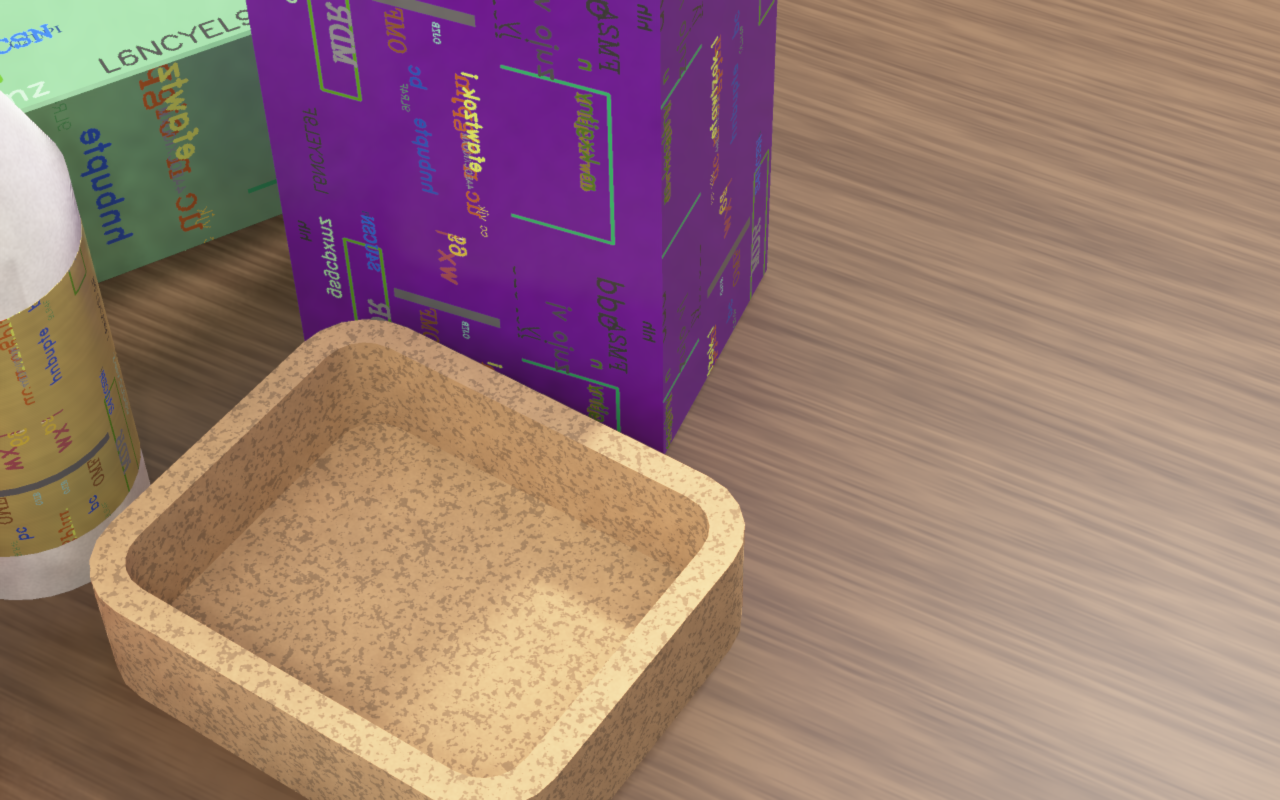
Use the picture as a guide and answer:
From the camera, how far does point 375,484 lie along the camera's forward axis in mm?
512

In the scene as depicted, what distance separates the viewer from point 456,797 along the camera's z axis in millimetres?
425

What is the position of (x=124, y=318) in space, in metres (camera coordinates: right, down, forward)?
(-0.126, -0.020, 0.554)

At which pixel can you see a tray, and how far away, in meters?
[421,581], 0.493 meters

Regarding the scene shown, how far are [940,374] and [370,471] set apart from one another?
0.14 meters

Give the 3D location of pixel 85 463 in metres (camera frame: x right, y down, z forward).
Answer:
(-0.116, 0.013, 0.476)

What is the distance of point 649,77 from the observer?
0.44 meters

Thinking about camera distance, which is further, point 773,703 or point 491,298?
point 491,298

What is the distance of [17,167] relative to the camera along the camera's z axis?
43.0 cm

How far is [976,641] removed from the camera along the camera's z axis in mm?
484

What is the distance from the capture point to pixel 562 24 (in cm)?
43.9

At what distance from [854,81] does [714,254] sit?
0.12 m

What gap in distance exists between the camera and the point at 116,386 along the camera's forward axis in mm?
481

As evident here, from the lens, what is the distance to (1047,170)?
0.59 meters

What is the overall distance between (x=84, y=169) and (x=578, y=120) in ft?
0.47

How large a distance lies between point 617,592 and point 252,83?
0.514 feet

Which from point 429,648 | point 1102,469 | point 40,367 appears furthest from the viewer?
point 1102,469

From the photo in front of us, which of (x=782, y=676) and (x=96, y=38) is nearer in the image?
(x=782, y=676)
